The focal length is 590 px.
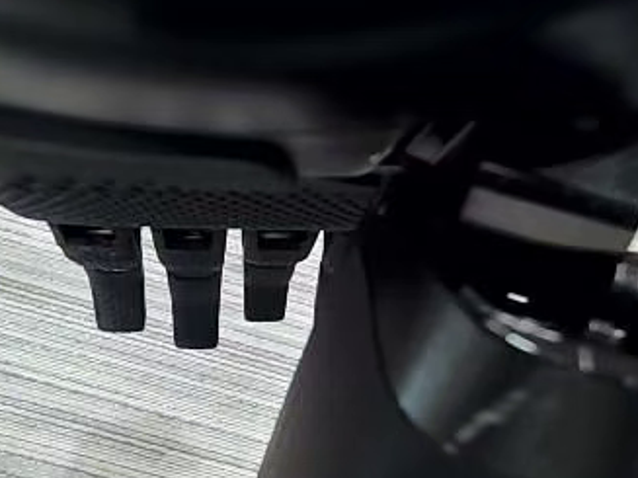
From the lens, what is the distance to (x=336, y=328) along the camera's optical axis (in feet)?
0.273

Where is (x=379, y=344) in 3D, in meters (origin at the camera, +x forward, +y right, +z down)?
(0.077, 0.008, 0.014)

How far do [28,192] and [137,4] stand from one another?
0.033 metres

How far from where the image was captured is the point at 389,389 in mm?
76

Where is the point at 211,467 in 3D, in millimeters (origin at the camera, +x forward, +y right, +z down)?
(597, -113, 241)

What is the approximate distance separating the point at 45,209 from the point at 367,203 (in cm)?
4.4

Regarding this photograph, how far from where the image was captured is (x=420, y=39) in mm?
55

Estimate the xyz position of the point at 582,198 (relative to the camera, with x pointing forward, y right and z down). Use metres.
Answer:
(0.069, 0.029, -0.004)

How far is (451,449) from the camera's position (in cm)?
7.3

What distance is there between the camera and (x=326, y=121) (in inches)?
2.48

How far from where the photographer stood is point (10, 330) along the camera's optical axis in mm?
617

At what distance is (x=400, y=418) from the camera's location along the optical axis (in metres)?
0.075

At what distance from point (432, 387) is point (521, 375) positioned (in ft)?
0.034

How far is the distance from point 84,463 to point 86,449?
0.54 inches

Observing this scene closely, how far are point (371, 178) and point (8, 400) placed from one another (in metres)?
0.629

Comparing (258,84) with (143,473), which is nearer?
(258,84)

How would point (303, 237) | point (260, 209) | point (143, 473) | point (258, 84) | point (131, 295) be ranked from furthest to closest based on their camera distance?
point (143, 473) → point (131, 295) → point (303, 237) → point (260, 209) → point (258, 84)

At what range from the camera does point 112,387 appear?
0.613 meters

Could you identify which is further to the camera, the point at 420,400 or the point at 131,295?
the point at 131,295

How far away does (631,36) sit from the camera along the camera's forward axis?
0.055m

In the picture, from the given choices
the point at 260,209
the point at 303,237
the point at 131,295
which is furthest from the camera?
the point at 131,295

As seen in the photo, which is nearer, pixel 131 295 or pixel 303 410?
pixel 303 410
